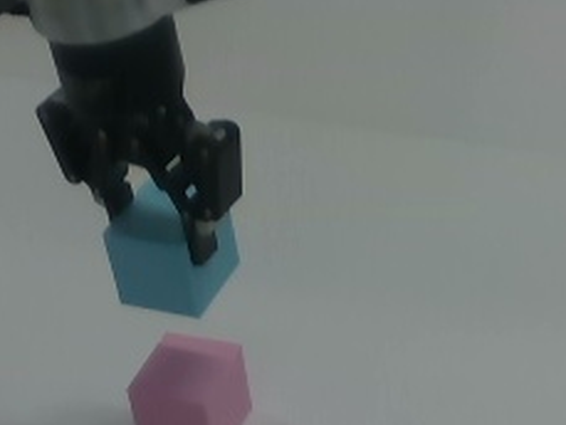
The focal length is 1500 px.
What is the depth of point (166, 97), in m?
0.87
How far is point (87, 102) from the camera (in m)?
0.87
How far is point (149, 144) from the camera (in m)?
0.90
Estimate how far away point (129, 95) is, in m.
0.86
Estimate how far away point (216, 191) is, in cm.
88.9
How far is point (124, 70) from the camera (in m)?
0.85
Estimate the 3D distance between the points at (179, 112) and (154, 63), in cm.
4.2
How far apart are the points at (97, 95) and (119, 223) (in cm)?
13.5
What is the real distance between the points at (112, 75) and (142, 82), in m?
0.02
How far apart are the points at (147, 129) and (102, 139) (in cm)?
3.2
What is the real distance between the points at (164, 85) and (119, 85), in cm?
2.8
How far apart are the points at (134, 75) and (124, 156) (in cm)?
8.1
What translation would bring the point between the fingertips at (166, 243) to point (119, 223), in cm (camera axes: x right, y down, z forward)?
-3.1, -1.3, 0.3
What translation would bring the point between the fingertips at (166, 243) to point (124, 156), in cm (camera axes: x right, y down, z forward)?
-2.4, -5.5, -4.8
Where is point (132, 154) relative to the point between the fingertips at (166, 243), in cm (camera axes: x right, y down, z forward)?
-1.9, -5.6, -5.4
